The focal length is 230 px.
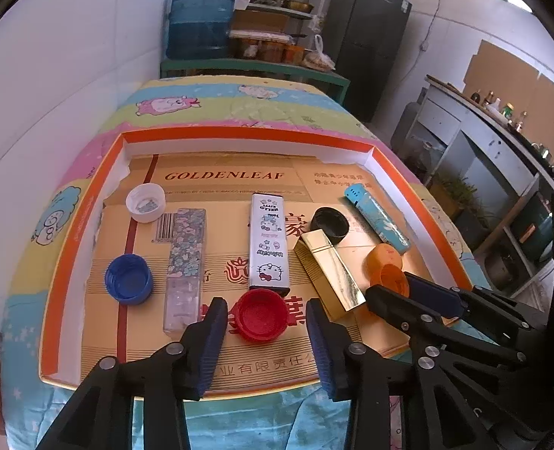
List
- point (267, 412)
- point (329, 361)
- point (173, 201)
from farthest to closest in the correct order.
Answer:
point (173, 201) > point (267, 412) > point (329, 361)

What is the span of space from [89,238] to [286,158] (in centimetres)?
21.2

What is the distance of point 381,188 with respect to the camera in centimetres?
25.9

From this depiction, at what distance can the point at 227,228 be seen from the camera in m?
0.168

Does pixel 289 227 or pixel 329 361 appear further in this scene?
pixel 289 227

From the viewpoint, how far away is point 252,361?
0.113 metres

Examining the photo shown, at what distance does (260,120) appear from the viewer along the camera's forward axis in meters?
0.333

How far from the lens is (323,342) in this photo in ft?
0.271

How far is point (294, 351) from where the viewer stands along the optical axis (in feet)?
0.398

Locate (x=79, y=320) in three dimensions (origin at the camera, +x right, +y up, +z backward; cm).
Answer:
(-12.1, -5.6, -9.6)

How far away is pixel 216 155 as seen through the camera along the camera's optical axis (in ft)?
0.776

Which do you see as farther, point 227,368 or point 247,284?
point 247,284

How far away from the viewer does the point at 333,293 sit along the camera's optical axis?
0.135 m

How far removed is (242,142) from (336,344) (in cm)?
21.7

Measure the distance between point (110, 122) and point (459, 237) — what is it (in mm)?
555

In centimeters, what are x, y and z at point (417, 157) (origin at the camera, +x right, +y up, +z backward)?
(94.1, 47.0, -132.7)

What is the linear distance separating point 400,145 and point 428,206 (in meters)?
1.515

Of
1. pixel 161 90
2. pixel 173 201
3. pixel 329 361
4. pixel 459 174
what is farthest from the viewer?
pixel 459 174

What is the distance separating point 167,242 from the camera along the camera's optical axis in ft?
0.485

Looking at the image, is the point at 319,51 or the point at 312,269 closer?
the point at 312,269

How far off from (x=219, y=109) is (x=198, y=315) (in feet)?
1.100

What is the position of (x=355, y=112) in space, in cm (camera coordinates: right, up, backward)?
(75.1, 108.9, -198.4)

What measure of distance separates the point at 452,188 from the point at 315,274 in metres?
1.351
